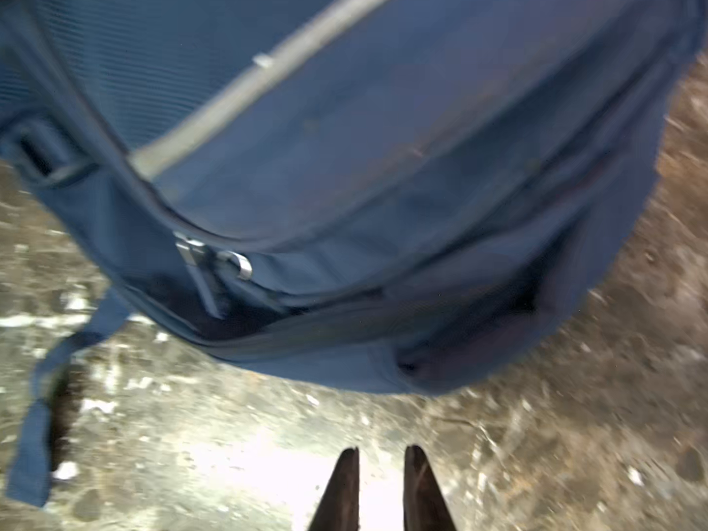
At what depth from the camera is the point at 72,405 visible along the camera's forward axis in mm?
204

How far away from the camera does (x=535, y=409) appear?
0.577ft

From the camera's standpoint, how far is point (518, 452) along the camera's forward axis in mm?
174

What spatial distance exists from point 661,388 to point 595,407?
0.038 metres

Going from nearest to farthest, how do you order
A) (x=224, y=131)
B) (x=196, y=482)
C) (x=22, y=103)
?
(x=224, y=131) < (x=22, y=103) < (x=196, y=482)

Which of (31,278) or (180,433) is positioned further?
(31,278)

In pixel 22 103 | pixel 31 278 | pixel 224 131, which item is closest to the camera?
pixel 224 131

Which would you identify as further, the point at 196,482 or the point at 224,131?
the point at 196,482

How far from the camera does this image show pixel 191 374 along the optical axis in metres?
0.198

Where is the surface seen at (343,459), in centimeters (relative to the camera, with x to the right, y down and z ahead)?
(-0.2, 4.6, 8.4)

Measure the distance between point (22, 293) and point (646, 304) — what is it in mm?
369

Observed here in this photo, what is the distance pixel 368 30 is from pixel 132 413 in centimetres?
22.0

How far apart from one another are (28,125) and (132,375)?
0.419 ft

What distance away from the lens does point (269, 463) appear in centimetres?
18.8

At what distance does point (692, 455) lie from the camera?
0.165 meters

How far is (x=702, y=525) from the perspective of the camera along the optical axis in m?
0.160

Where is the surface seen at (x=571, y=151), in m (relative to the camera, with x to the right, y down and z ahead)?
(0.090, -0.043, 0.130)

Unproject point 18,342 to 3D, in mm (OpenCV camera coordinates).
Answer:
(-199, 43, 211)

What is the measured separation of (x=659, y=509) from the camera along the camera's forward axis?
16.3 cm

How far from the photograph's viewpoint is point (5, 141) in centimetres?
17.0

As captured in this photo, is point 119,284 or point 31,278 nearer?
point 119,284

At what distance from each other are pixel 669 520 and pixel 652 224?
151mm

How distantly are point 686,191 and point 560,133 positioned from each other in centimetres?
12.6
